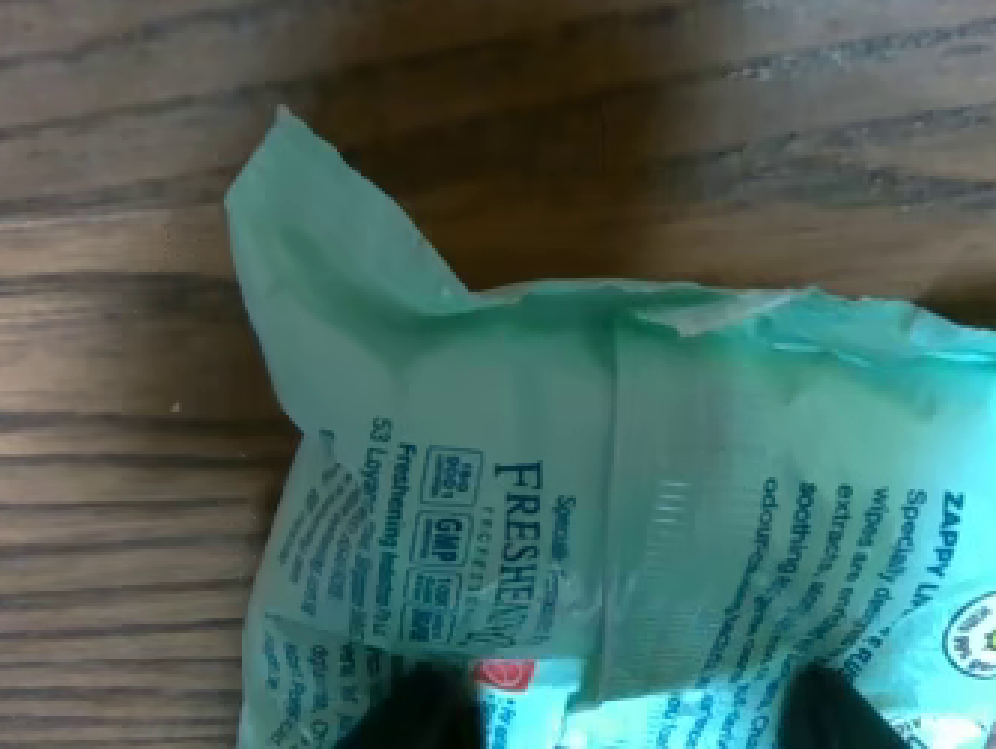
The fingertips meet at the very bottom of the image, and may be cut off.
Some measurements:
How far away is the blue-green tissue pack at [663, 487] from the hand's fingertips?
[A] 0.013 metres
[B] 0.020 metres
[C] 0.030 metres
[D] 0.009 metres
C
